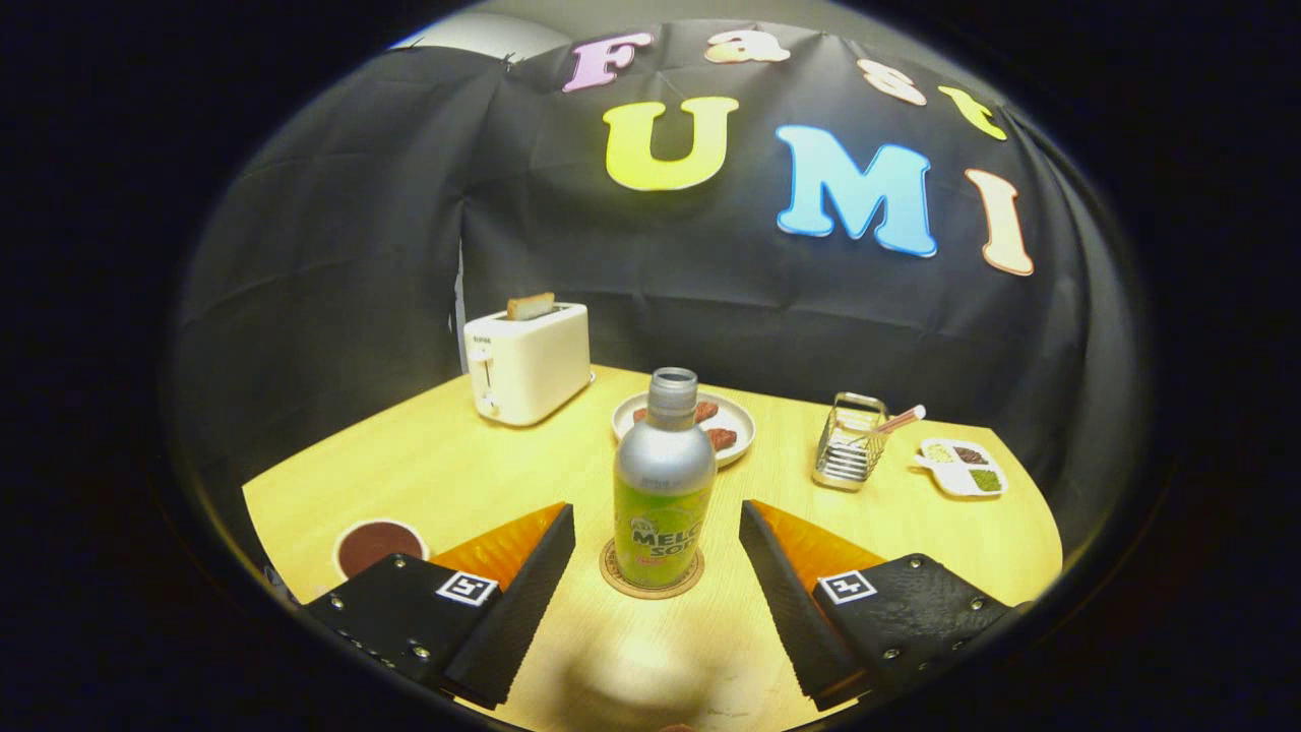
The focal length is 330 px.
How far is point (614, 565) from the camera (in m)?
0.240
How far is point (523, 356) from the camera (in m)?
0.420
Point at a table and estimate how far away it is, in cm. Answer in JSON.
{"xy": [457, 468], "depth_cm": 34.8}
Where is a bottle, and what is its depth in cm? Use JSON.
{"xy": [663, 481], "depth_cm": 16.0}
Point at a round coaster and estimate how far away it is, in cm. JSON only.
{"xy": [651, 593], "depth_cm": 21.2}
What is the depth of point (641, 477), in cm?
16.2
